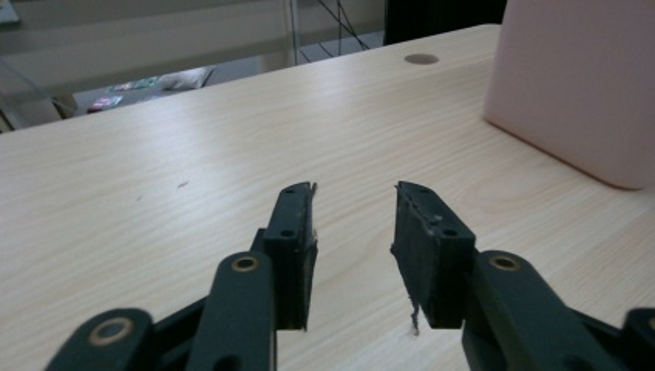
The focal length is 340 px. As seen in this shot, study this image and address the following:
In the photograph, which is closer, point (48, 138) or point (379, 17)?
point (48, 138)

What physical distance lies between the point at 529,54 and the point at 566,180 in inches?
4.06

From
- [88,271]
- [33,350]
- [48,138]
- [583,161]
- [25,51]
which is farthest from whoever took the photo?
[25,51]

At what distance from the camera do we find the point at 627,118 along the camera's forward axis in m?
0.219

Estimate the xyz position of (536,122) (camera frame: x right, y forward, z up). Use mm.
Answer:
(176, 280, 53)

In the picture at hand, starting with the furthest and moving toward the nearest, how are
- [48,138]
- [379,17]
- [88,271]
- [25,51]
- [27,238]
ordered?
1. [379,17]
2. [25,51]
3. [48,138]
4. [27,238]
5. [88,271]

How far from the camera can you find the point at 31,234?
220mm

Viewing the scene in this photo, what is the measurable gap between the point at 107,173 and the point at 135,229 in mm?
87

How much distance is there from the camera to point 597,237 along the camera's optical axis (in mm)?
206

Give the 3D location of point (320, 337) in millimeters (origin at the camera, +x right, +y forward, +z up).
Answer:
(-3, 161, -73)

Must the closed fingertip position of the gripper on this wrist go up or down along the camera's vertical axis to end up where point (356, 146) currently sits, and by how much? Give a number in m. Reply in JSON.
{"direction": "up", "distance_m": 0.043}

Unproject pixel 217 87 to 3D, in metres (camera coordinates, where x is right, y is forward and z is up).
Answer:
(-0.140, 0.424, 0.124)

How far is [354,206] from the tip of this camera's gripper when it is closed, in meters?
0.123

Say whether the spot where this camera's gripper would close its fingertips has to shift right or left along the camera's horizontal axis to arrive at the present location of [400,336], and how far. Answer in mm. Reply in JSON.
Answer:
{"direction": "right", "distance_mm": 26}

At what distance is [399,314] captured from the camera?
6.67 inches

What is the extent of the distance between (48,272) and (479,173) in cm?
29.7

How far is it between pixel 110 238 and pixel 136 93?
2020mm

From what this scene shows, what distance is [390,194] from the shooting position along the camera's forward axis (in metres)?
0.246

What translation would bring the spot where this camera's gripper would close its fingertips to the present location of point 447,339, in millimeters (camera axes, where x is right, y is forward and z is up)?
(47, 45, -66)

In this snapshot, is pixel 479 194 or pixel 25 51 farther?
pixel 25 51

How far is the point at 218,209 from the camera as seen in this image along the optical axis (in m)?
0.235

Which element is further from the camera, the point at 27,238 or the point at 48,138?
the point at 48,138

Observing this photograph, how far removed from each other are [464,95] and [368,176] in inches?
7.86

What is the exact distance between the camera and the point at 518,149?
0.291 metres

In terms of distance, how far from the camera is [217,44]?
143.2 centimetres

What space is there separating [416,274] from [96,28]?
4.961ft

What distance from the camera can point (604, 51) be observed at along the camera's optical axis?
218 mm
